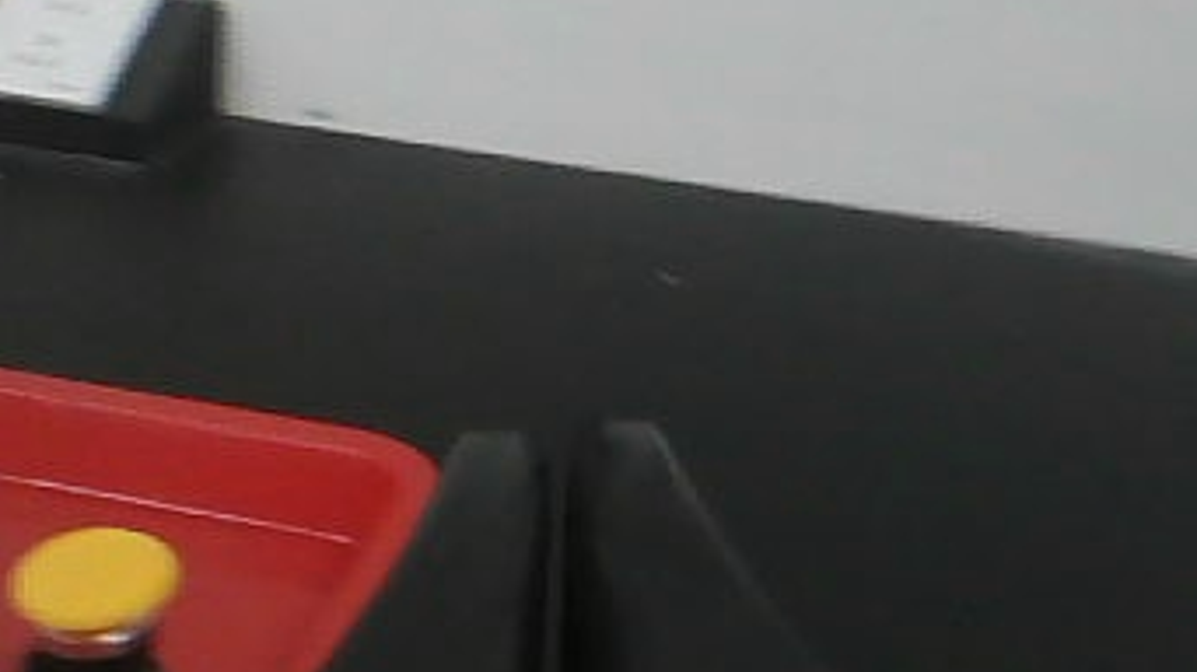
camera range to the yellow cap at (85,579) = 43 centimetres
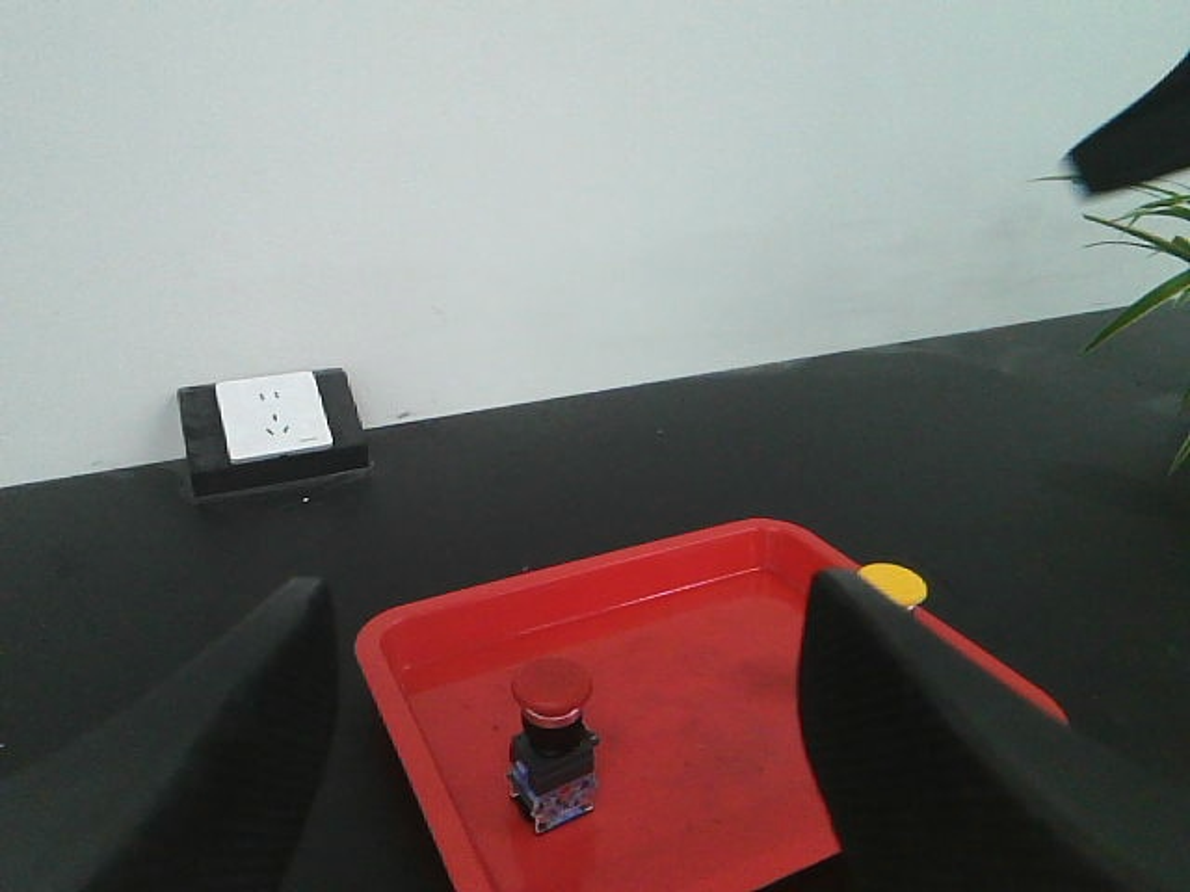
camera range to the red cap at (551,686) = 43 centimetres
